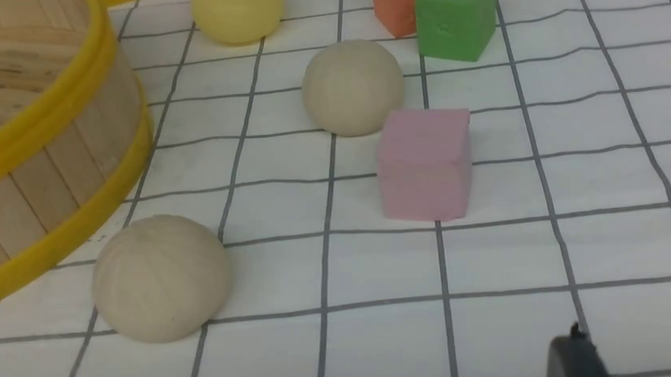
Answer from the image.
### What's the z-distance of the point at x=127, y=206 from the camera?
Roughly 0.377 meters from the viewpoint.

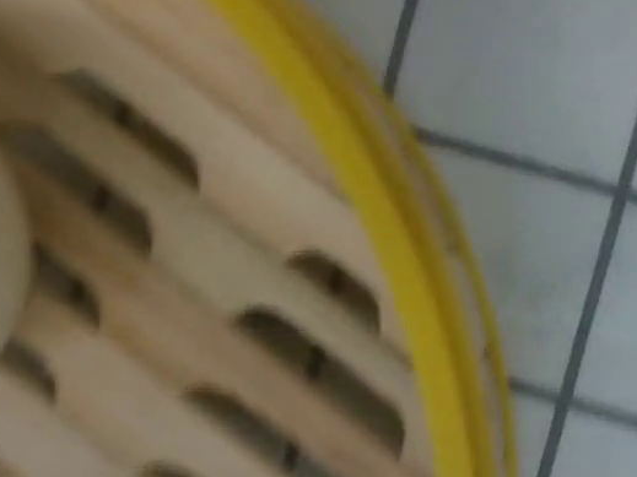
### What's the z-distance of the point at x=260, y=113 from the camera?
Roughly 0.194 meters from the viewpoint.

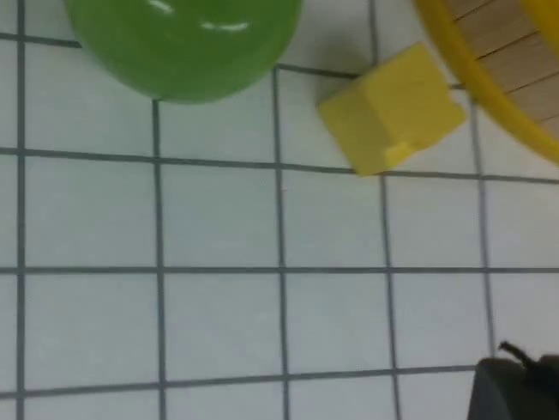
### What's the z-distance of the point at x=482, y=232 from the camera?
Roughly 0.340 meters from the viewpoint.

